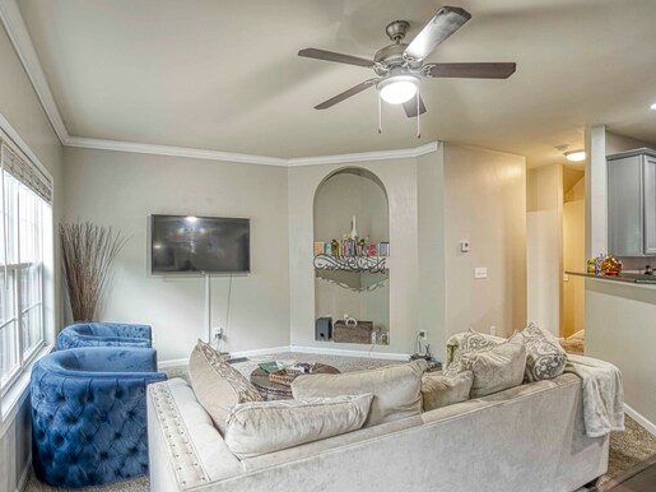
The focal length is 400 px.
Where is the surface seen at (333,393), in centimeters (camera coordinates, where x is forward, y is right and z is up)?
(158, 2, -58)

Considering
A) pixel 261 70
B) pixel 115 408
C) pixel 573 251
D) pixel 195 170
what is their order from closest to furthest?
pixel 115 408, pixel 261 70, pixel 195 170, pixel 573 251

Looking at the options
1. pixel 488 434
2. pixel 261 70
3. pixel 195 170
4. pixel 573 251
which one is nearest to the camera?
pixel 488 434

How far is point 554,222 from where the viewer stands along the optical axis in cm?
586

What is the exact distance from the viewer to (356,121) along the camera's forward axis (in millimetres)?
3935

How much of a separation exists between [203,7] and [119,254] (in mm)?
3080

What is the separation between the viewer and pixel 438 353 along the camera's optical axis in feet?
15.5

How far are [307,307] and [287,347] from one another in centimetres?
59

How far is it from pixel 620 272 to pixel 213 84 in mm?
4057

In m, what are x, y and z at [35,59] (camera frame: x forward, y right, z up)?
(2.39, -1.82, 1.16)

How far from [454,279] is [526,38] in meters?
2.78

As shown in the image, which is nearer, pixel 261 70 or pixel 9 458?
pixel 9 458

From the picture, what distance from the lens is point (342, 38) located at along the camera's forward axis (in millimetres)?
2436

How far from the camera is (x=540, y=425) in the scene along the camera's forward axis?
198cm

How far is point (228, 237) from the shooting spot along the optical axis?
15.8 ft

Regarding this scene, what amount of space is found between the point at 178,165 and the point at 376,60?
121 inches

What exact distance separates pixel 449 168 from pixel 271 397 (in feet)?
11.1

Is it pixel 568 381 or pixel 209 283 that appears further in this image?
pixel 209 283

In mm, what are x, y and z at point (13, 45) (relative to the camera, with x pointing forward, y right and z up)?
(2121, -1744, 1110)

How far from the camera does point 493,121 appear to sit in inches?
158

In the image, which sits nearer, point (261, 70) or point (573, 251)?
point (261, 70)

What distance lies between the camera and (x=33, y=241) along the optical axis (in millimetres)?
2944

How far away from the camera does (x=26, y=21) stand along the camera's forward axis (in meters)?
2.06
